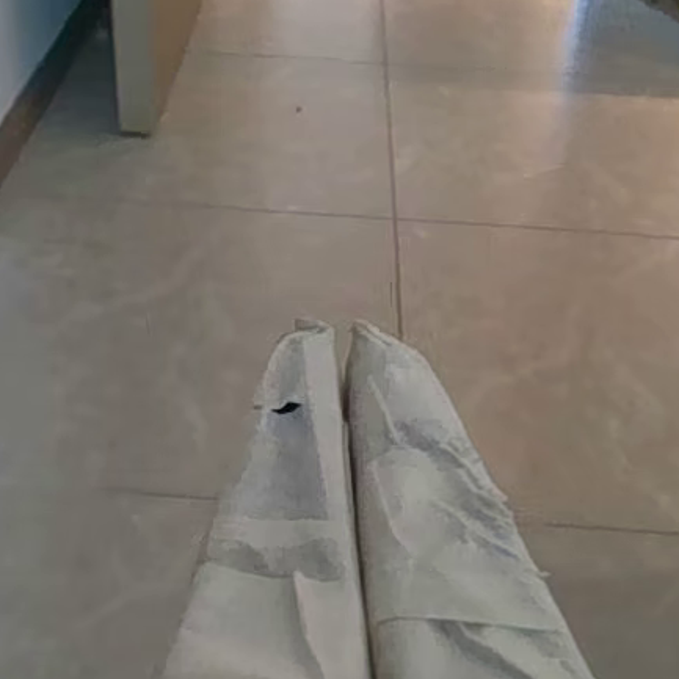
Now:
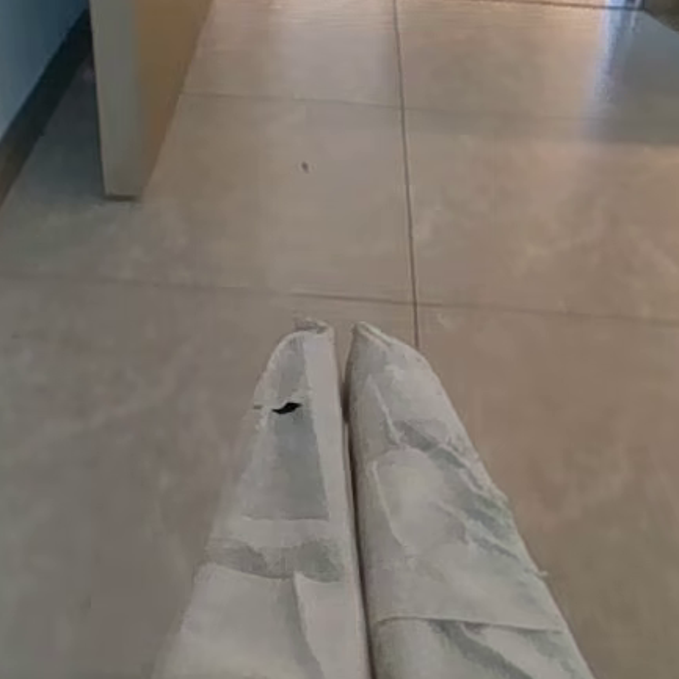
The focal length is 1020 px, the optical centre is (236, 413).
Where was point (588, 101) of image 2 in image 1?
[557, 58]
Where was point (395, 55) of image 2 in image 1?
[381, 20]
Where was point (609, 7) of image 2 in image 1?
out of view
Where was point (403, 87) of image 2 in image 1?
[388, 46]
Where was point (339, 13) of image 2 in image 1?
out of view
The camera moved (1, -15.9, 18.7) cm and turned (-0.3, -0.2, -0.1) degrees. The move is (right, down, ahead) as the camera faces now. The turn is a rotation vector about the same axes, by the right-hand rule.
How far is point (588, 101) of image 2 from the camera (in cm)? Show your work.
Same point in image 1: (557, 58)
Lens distortion: small
Without the rotation = (557, 58) rotated by (0.3, 0.2, 0.1) degrees = (562, 52)
Shift in y = 52 - 101 = -49 px
Pixels from centre = 52 - 413 = -361 px
Depth = (focal length * move down - pixels from centre * move ahead) / shift = (1020 * (-15.9) - (-361) * 18.7) / (-49) = (-16218 - (-6750.7)) / (-49) = -9467.3 / (-49) = 193.2 cm
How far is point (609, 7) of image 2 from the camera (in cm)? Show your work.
Same point in image 1: out of view, so can't triangulate
Estimated depth ≈ 230.4 cm
